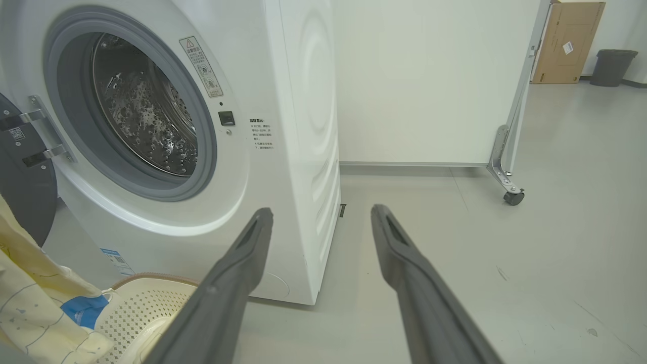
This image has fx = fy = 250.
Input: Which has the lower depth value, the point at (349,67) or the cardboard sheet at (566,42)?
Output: point at (349,67)
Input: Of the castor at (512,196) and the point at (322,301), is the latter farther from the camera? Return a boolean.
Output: False
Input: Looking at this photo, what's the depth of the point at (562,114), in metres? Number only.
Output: 1.520
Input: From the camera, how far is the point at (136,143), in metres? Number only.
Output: 0.541
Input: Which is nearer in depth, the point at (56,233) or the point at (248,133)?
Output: point at (248,133)
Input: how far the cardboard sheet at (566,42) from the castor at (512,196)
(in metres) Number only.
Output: 2.287
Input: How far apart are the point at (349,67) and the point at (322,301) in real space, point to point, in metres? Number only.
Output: 0.739
